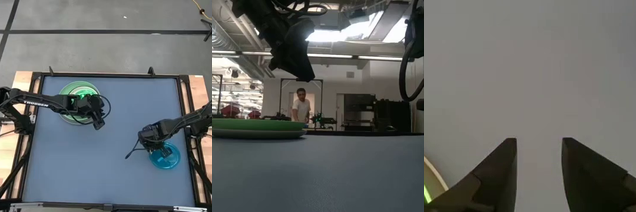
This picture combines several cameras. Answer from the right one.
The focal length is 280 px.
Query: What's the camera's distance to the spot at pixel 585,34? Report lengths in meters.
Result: That's 0.30 m.
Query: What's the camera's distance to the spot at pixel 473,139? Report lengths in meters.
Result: That's 0.25 m.
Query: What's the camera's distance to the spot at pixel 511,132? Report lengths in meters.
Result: That's 0.25 m.
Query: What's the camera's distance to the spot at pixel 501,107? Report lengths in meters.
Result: That's 0.26 m.
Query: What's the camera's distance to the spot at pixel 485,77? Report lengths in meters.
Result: That's 0.27 m.
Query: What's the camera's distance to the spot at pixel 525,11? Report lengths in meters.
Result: That's 0.31 m.
